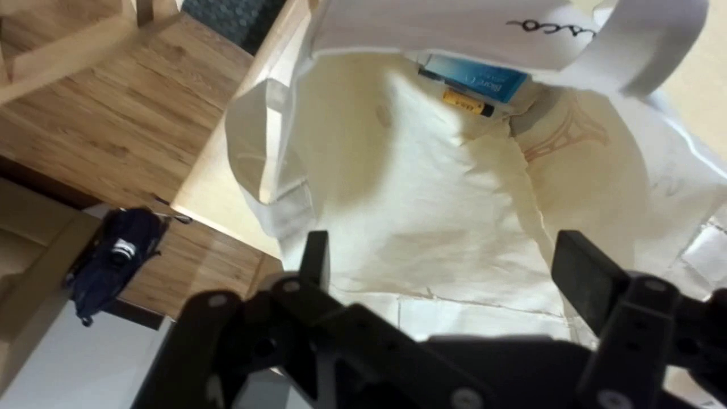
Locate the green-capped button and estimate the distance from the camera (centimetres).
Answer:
no green-capped button in this image
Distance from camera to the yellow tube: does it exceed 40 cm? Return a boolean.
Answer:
true
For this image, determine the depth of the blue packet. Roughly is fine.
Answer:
50 cm
